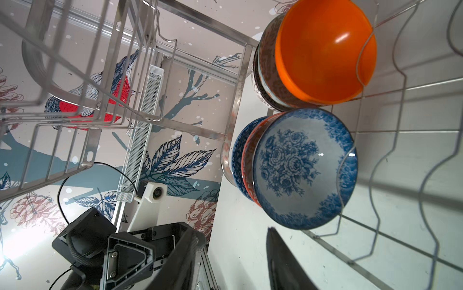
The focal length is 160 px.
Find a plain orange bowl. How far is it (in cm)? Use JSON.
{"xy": [325, 30], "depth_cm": 18.3}
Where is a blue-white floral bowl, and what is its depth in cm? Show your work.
Pixel: (304, 145)
Edges: (253, 158), (336, 174)
Apparent size = √((336 - 253)² + (174 - 158)²) = 85 px
Actual size ≈ 9.9 cm
Depth = focal length × actual size / apparent size = 160 × 9.9 / 85 = 18.6 cm
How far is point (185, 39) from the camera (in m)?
0.596
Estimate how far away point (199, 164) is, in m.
0.734
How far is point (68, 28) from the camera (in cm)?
57.2
